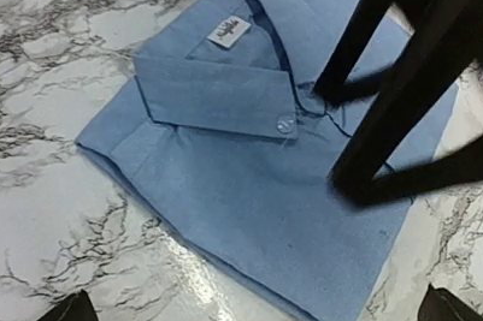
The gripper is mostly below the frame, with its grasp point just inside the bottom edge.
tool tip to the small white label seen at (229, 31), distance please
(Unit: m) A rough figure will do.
0.24m.
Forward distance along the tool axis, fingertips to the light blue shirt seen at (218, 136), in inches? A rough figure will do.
7in.
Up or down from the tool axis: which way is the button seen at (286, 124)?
Down.
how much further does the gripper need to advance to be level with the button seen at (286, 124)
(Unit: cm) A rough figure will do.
19cm.
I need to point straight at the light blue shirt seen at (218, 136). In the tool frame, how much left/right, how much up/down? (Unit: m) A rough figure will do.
Left: 0.03m / down: 0.04m.
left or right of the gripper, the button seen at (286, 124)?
Right.
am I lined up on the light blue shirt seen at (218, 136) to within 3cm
No.
